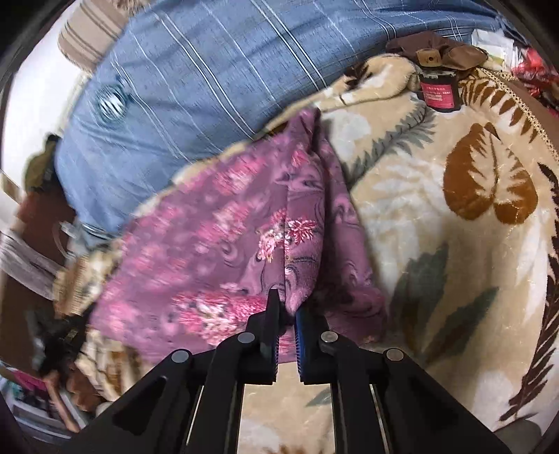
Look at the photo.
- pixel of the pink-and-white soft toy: Not visible.
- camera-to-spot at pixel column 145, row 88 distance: 29.4 centimeters.
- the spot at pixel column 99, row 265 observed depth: 44.7 centimeters.
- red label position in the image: column 438, row 94
